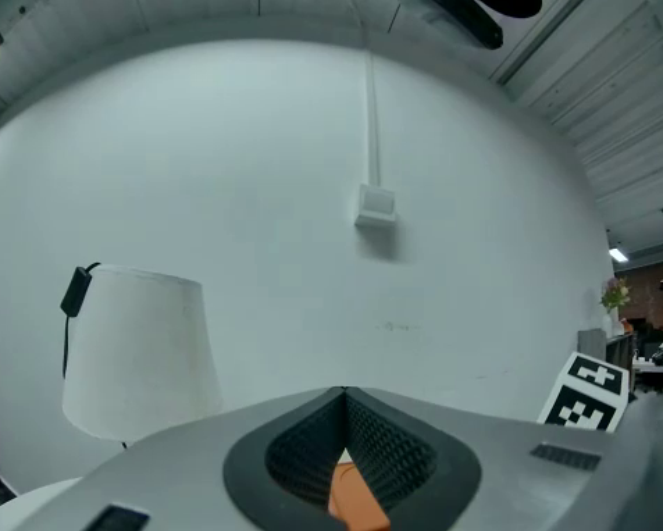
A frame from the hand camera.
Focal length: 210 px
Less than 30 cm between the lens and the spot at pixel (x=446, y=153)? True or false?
False.
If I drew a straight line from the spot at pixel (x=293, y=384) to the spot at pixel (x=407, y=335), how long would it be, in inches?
10.4
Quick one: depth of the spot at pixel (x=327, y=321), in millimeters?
416
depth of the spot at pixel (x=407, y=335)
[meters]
0.431
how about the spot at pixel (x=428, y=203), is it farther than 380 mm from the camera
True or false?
True.
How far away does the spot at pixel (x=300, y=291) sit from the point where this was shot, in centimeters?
42.4
